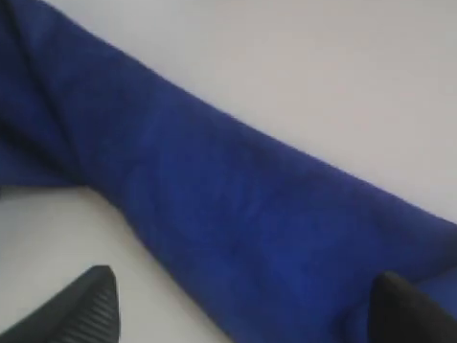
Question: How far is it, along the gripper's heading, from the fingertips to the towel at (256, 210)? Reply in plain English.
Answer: Counting only the direction the gripper points, the towel at (256, 210) is ahead of the jaw tips by 19.9 centimetres.

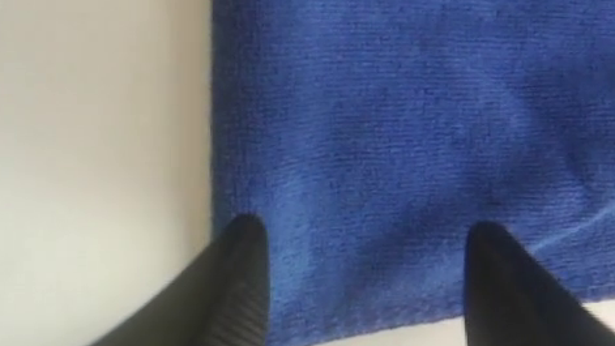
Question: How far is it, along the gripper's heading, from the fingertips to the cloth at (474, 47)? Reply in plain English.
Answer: Counting only the direction the gripper points, the cloth at (474, 47) is ahead of the jaw tips by 4.1 centimetres.

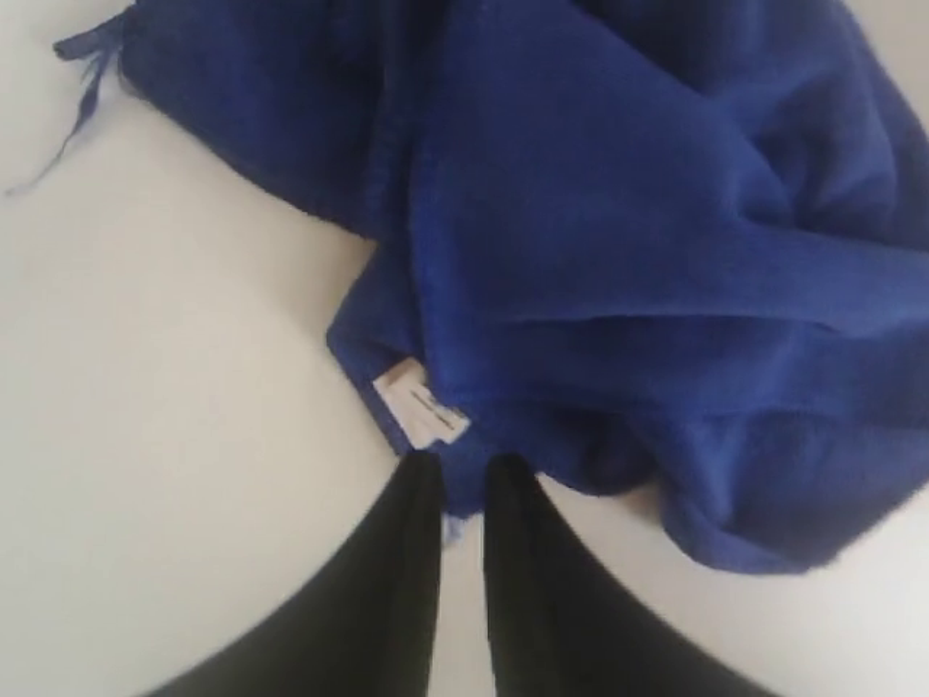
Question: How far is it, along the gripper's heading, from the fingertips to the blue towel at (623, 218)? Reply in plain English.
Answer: Counting only the direction the gripper points, the blue towel at (623, 218) is ahead of the jaw tips by 5.7 centimetres.

